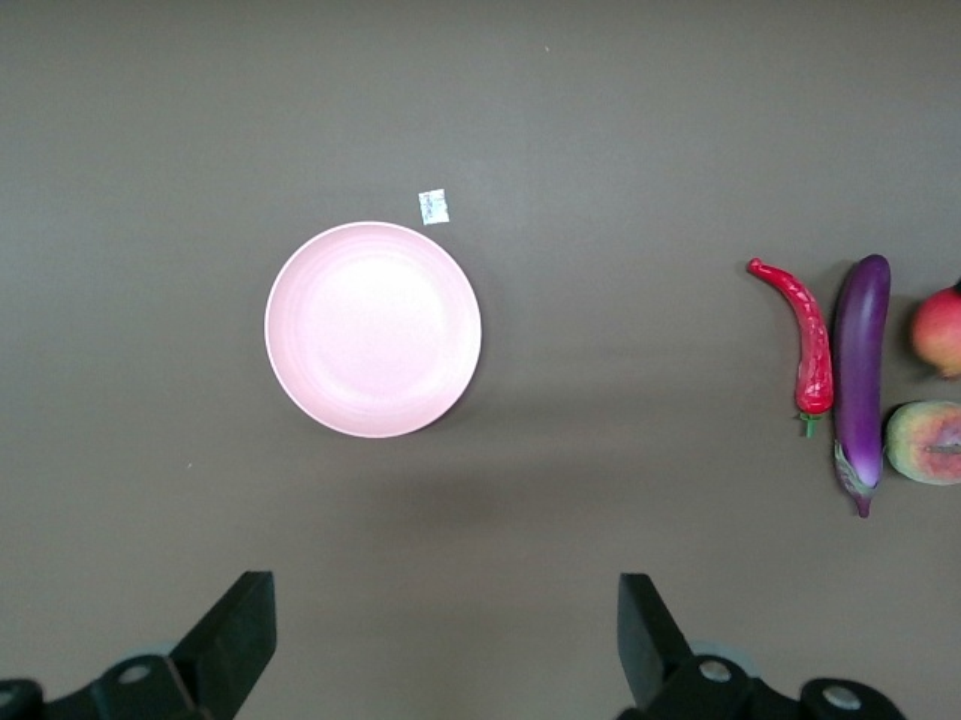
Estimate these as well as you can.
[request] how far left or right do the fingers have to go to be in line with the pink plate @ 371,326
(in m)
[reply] 0.097 meters to the left, approximately.
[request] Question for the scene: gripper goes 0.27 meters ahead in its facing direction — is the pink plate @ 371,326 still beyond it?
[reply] Yes.
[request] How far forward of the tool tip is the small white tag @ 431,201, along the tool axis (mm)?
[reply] Close to 391 millimeters.
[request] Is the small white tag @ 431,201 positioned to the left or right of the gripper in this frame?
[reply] For the small white tag @ 431,201, it's left.
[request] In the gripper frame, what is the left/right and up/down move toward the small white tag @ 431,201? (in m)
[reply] Go 0.040 meters to the left and 0.181 meters up.
